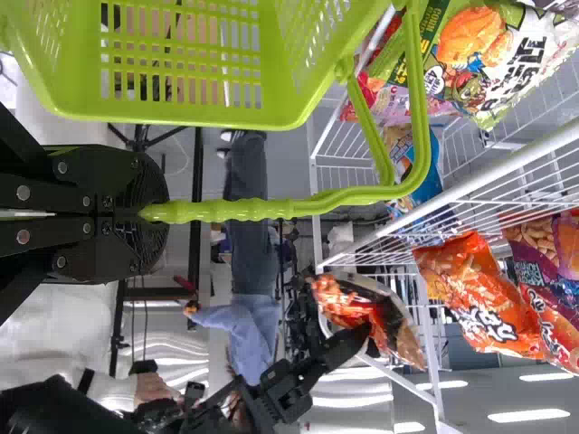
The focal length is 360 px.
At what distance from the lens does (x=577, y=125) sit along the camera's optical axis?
0.678 ft

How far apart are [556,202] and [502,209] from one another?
5.1 centimetres

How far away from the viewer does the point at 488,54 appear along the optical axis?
43.7 centimetres

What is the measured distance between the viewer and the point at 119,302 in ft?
3.457

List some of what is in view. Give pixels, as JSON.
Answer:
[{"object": "basket", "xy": [190, 112]}]

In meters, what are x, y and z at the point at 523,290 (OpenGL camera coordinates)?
(0.317, -0.104, -0.475)

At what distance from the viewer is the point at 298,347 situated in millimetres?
2936

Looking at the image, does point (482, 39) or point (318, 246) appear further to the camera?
point (318, 246)

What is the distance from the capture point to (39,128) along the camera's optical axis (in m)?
1.105

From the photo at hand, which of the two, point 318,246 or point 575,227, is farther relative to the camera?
point 318,246

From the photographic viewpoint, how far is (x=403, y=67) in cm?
46.0

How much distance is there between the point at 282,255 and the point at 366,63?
304.3 centimetres

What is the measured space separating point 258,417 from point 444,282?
0.351 meters

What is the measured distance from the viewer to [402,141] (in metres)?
0.699

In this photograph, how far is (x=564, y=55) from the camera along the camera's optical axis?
467 millimetres

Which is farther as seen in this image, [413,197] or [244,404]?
[413,197]

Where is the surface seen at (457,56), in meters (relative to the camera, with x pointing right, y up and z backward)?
(0.209, 0.196, -0.438)

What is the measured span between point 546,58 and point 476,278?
31.1cm
